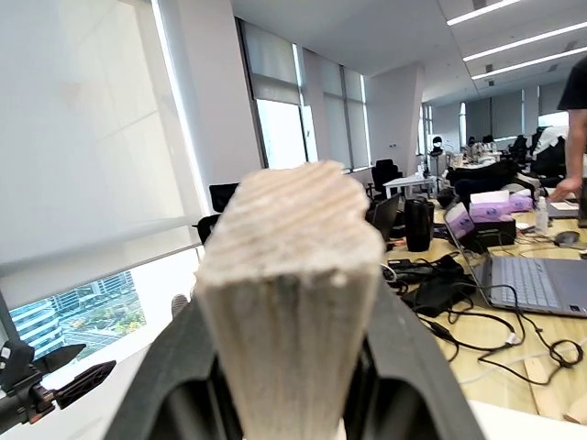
### Does pixel [419, 225] appear deeper in the image than pixel [64, 214]? (Y/N)
N

### how far between pixel [64, 214] and pixel [408, 241]
Round it. Reply in plain English.
Around 1.62 m, point to point.

### What's the range from the camera to pixel [35, 273]? Round it. Reply in plain English.
It's 1.29 m away.

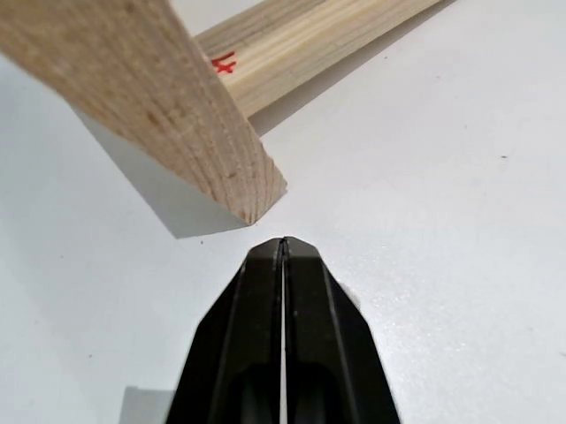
### Does pixel [333, 132] appear deeper in the image than pixel [432, 210]? (Y/N)
Y

### how far between pixel [333, 132] and pixel [55, 59]
Round it. Reply in plain English.
Around 0.11 m, point to point.

### What's the range from the camera to pixel [246, 180]? Round it. Reply in plain English.
It's 0.09 m away.

